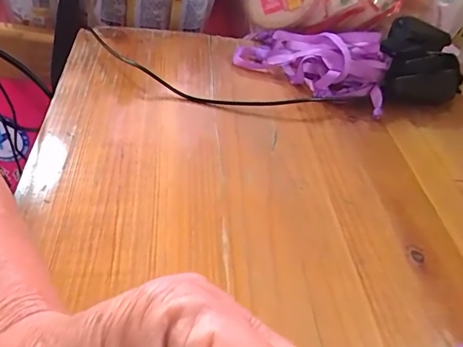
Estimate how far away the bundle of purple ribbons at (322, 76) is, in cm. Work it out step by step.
Edges: (236, 48), (383, 98)
Physical size ≈ 15.8 cm
Apparent size = √((383 - 236)² + (98 - 48)²) = 155 px
Focal length ≈ 420 px
Distance from the camera = focal length · physical size / apparent size = 420 · 15.8 / 155 = 42.8 cm
